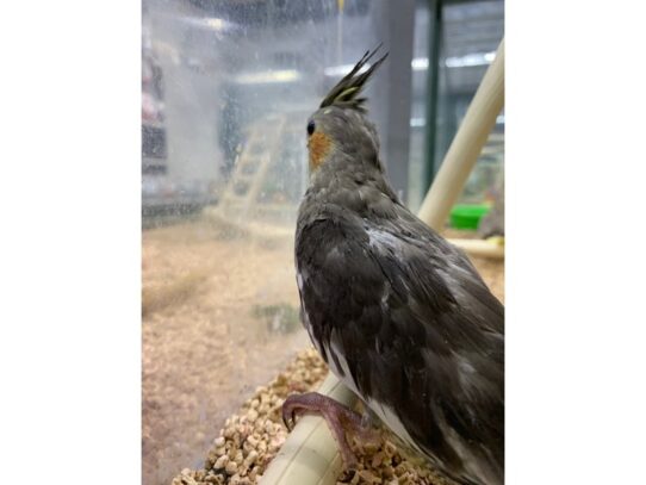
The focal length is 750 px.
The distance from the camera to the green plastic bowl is 127 cm.
